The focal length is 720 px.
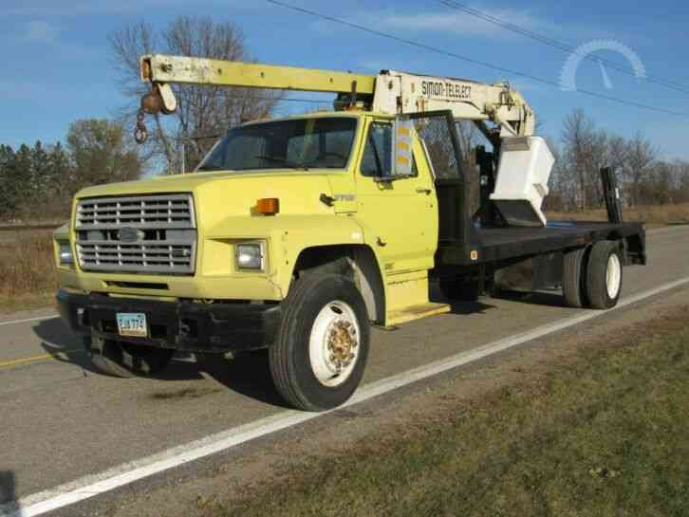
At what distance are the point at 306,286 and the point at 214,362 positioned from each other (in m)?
2.44

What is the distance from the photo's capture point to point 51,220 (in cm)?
2600

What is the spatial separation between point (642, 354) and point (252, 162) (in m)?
4.00

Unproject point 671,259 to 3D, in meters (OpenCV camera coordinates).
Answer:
(7.75, 0.02, 17.08)

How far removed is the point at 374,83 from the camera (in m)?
8.58

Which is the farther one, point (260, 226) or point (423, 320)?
point (423, 320)

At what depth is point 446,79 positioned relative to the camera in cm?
994

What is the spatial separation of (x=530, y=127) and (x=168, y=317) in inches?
353

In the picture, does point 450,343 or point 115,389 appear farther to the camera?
point 450,343

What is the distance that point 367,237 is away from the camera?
228 inches

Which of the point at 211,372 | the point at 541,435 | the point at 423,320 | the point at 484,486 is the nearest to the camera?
the point at 484,486

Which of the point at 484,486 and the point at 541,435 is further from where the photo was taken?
the point at 541,435

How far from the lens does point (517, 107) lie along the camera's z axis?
11.8 metres

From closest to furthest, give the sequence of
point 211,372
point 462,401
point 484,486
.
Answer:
1. point 484,486
2. point 462,401
3. point 211,372

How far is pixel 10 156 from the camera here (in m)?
73.6

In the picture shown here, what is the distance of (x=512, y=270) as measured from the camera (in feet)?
31.0

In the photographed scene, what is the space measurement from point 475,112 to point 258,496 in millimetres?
8283

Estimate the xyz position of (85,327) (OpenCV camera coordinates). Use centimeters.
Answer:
(-199, 53, 554)

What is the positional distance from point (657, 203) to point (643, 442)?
6513 cm

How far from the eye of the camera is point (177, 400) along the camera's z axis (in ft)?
18.9

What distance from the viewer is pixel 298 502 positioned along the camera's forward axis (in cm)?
366

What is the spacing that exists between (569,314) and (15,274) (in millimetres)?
10965

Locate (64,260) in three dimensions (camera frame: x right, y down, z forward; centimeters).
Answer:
(-235, 2, 604)
